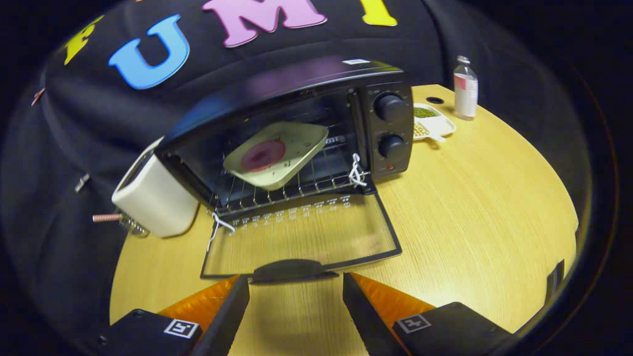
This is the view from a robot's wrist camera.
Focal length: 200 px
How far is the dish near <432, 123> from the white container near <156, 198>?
57 cm
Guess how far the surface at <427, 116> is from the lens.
41 cm
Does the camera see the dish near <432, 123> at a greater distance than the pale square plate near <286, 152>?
yes
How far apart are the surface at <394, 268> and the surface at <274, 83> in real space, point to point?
30 cm
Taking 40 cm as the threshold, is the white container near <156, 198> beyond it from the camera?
no
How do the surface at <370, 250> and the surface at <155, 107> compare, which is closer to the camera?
the surface at <370, 250>
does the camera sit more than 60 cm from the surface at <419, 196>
no
